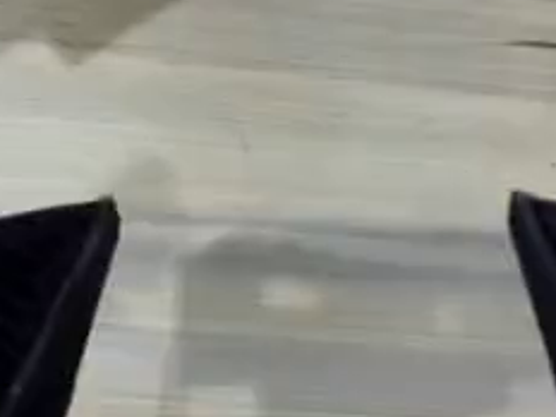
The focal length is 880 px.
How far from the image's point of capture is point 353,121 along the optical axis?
1.621 feet

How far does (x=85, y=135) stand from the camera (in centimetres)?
48.1

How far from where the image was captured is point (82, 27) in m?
0.483

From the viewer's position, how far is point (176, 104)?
1.594 ft

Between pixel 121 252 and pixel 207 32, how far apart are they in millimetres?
131

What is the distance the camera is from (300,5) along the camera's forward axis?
49.4 centimetres

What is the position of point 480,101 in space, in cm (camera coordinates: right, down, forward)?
(11.7, -6.2, 50.1)

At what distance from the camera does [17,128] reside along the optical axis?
478 mm

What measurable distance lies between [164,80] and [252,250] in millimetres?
107

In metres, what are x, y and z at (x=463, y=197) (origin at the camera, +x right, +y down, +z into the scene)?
(0.106, -0.006, 0.498)

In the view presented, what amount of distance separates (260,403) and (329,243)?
9.4 centimetres

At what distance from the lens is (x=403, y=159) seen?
496 mm

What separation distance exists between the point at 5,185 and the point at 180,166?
94mm

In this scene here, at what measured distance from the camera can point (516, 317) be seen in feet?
1.634

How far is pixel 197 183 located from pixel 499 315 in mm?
185

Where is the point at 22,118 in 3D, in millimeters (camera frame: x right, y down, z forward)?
(-139, -49, 478)

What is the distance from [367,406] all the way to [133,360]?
5.11 inches

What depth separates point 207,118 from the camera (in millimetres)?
487
